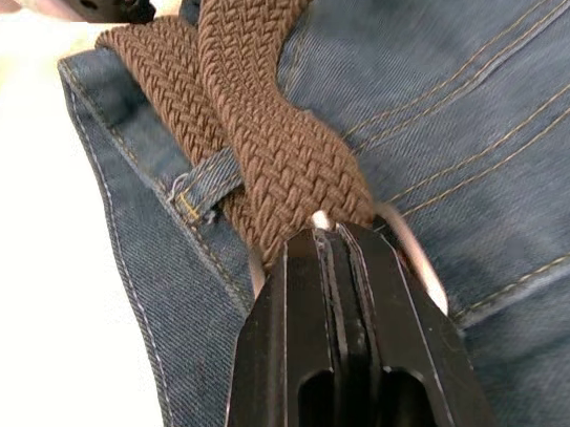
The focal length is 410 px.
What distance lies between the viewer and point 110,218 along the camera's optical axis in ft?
0.481

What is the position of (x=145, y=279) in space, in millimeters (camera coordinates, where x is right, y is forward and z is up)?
(-42, 126, -20)

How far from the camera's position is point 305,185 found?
0.094 metres

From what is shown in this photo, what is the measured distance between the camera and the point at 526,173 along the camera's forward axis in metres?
0.104

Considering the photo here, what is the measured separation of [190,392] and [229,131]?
67 mm

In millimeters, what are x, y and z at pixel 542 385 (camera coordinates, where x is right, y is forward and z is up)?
(54, 84, -36)

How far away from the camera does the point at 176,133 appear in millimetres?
121

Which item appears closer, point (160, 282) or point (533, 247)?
point (533, 247)

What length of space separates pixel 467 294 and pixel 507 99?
6.2 centimetres

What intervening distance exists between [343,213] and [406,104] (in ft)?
0.180

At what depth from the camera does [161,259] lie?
0.128m

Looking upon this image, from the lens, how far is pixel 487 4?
5.27 inches

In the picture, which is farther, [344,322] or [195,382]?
[195,382]

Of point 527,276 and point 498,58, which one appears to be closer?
point 527,276

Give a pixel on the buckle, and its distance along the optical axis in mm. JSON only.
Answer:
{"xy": [416, 259], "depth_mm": 87}

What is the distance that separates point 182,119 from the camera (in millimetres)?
121

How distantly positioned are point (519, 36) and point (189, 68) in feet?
0.347

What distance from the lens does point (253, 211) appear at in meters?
0.098
